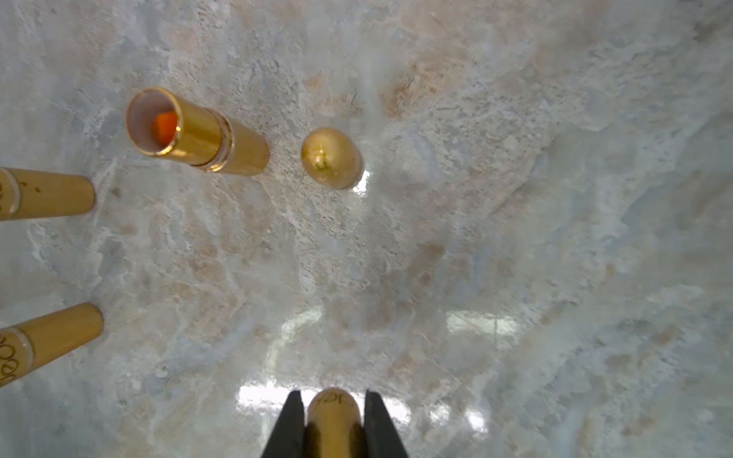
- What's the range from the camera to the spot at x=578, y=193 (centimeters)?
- 12.7 centimeters
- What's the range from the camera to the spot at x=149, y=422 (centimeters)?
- 14.8 centimeters
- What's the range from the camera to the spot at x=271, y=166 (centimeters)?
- 13.4 centimeters
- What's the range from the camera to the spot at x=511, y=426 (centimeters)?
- 13.6 centimeters
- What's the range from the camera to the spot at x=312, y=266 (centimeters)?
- 13.6 centimeters
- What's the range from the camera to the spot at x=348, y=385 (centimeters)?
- 13.9 centimeters
